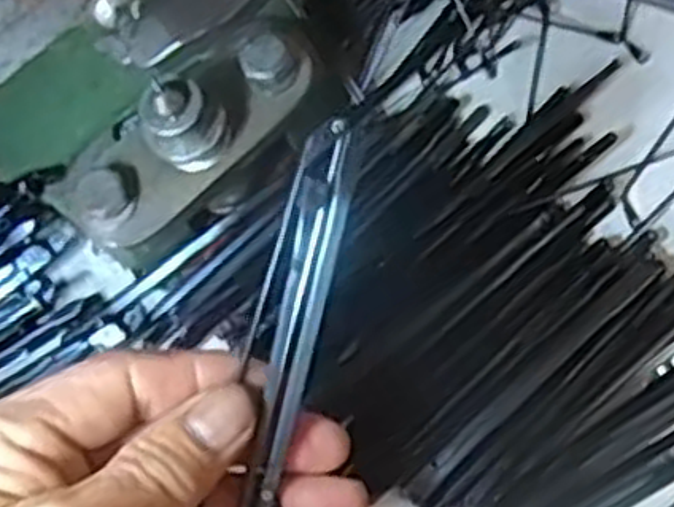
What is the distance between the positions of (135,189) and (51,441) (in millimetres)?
95

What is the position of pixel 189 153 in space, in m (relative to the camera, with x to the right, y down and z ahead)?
(-0.040, -0.027, 0.292)

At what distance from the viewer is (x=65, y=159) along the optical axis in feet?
1.07

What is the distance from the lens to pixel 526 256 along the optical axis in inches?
12.05

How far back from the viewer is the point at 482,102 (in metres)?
0.33

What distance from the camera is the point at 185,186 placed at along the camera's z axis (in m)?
0.30

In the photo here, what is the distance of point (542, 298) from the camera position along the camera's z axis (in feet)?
0.98

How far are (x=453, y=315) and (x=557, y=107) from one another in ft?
0.25

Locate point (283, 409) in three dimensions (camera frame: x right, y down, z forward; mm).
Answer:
(-12, 37, 248)

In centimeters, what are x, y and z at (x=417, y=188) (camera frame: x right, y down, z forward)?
(2.5, -2.0, 32.0)

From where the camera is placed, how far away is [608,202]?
12.18 inches

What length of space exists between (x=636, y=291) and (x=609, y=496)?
6.1 centimetres

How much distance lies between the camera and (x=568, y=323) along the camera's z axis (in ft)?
0.98

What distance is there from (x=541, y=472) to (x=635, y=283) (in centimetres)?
6.3

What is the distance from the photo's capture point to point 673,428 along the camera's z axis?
0.29 metres

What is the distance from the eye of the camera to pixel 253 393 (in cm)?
24.8

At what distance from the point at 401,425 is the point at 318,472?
1.82 inches
